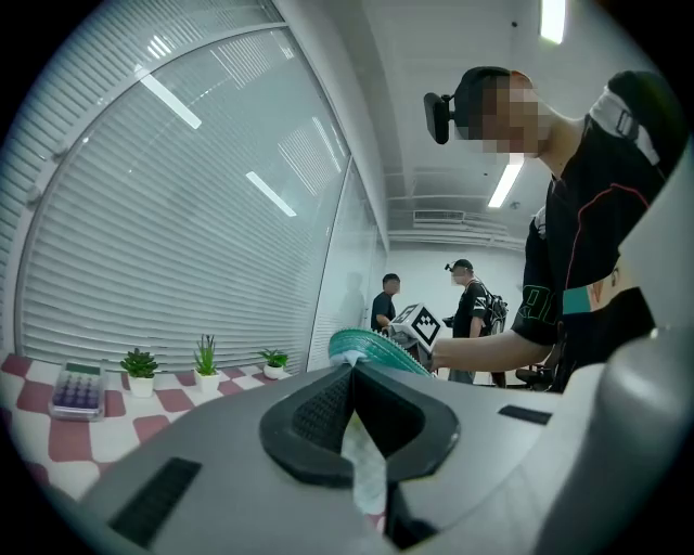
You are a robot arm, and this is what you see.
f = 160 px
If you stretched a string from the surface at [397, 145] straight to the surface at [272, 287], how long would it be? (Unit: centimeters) 253.7
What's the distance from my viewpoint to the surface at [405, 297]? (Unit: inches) 113.7
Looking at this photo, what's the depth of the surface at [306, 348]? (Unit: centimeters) 85.4
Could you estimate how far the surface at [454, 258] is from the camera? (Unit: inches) 111.8
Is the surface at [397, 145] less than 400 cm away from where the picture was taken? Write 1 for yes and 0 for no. 1
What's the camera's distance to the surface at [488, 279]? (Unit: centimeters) 252.2
